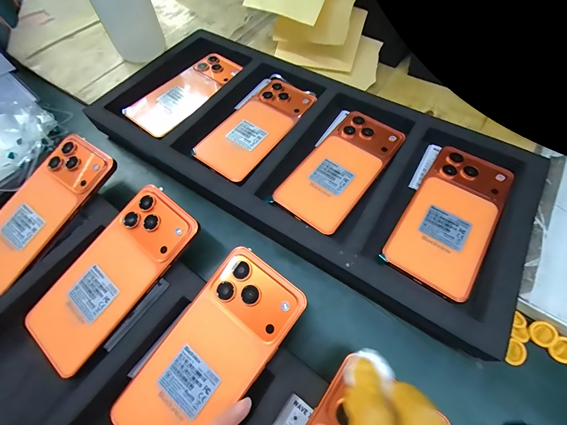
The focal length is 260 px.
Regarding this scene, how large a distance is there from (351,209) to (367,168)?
0.183ft

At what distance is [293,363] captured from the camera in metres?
0.203

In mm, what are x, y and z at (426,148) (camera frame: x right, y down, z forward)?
(167, -75, 307)

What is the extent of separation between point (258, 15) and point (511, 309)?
0.549m

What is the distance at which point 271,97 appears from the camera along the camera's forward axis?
344mm

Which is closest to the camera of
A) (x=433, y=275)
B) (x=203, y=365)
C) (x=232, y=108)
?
(x=203, y=365)

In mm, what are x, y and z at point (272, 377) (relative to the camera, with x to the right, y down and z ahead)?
(-8, 125, 198)

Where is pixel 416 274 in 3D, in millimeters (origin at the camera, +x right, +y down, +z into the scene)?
(116, 54, 230)

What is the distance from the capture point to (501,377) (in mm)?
220

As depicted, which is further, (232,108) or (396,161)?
(232,108)

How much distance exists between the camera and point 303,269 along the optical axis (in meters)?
0.261

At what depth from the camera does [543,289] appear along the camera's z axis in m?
0.232

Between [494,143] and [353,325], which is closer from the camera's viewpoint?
[353,325]

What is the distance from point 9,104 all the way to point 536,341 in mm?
689

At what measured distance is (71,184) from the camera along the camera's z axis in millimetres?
300

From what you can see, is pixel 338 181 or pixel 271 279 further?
pixel 338 181

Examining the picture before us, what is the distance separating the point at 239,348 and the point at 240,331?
0.012 metres

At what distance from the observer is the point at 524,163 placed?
0.270 metres

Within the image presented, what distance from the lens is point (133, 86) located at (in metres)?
0.364

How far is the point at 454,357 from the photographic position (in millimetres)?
228

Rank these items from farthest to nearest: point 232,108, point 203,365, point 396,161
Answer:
point 232,108 > point 396,161 > point 203,365

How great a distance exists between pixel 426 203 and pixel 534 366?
0.161m

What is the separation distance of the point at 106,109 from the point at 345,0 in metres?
0.343
